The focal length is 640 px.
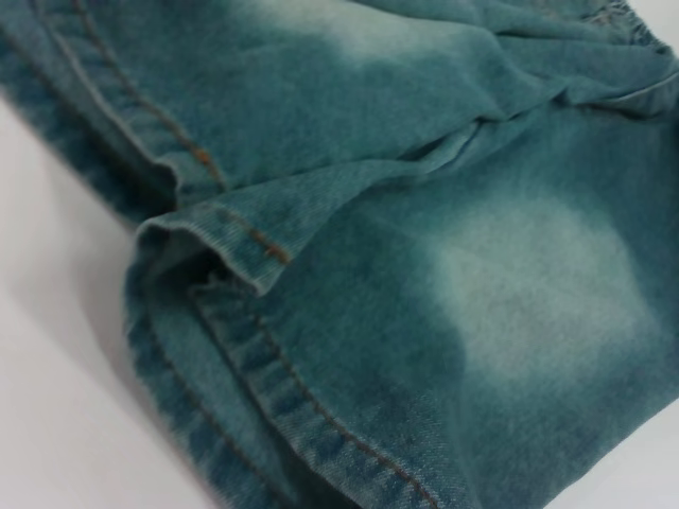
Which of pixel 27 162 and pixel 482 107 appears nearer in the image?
pixel 27 162

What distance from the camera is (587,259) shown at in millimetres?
339

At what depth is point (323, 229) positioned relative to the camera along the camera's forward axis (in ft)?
0.820

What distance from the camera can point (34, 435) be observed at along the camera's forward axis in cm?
17.2

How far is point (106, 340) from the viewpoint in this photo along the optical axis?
7.60 inches

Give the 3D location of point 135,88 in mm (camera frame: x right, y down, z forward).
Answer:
(-68, -58, 224)

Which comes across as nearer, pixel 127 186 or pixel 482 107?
pixel 127 186

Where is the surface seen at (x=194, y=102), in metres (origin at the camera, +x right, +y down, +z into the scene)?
(-0.048, -0.054, 0.226)

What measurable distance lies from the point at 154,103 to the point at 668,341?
27.3 centimetres

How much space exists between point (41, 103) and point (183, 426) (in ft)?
0.387

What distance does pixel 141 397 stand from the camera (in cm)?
19.1

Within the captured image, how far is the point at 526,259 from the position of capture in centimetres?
31.1

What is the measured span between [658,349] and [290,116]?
0.219 metres

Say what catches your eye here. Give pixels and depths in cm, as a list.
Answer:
- stitched hems (212, 228): 19.0 cm

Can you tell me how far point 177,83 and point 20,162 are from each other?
6.0 centimetres

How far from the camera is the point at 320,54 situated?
0.269m

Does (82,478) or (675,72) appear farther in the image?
(675,72)

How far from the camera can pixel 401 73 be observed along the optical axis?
29.3 cm
